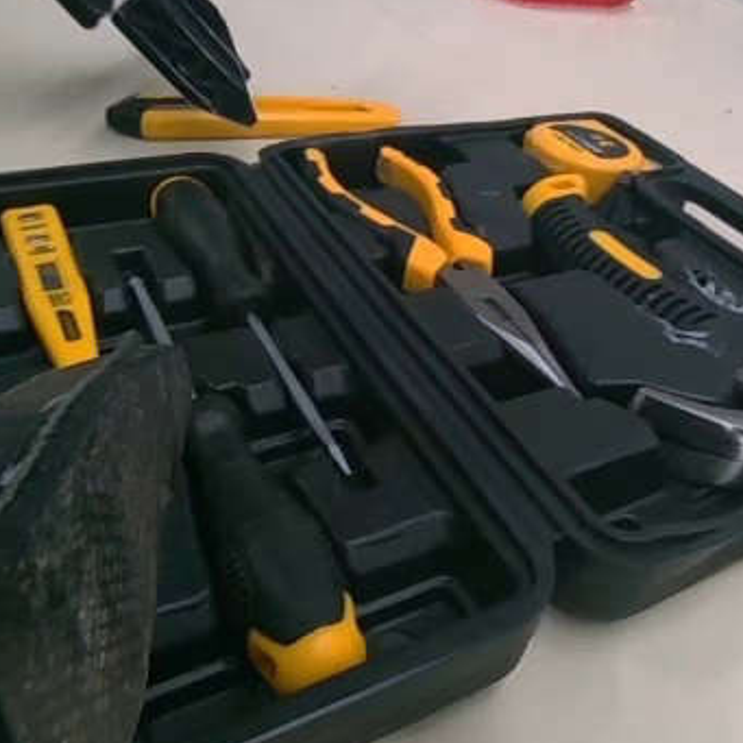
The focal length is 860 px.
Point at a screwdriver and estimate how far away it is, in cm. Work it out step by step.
Location: (277, 574)
Edges: (212, 559), (313, 517)
Span in pixels = sqrt((313 - 212)^2 + (559 - 517)^2) = 109 px
True span: about 2.3 cm
Depth = focal length * true span / span in pixels = 860 * 2.3 / 109 = 18.1 cm
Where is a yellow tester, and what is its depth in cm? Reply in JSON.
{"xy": [55, 293], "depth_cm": 26.2}
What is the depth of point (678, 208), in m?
0.35
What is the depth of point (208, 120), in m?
0.41
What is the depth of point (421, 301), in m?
0.28
